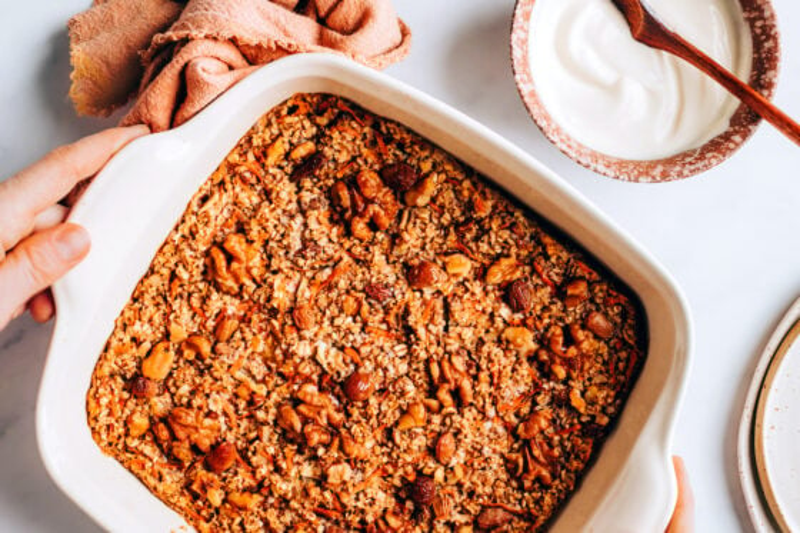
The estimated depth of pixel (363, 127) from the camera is 43.1 cm.
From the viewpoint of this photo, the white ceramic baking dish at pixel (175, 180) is 40.9 cm away.
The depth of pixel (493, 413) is 43.4 cm.
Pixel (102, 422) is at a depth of 43.2 cm.
